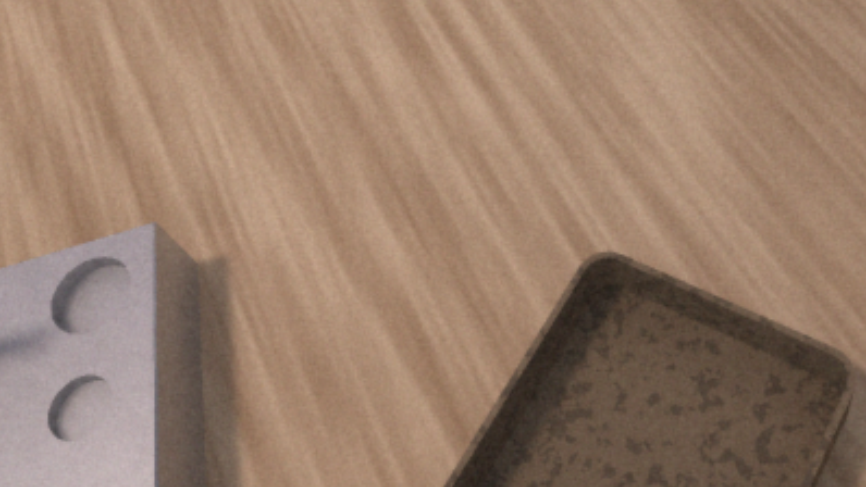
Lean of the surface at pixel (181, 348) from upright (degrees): 0°
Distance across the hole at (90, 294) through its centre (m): 0.02 meters
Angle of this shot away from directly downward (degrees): 33°
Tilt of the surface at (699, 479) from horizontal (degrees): 0°
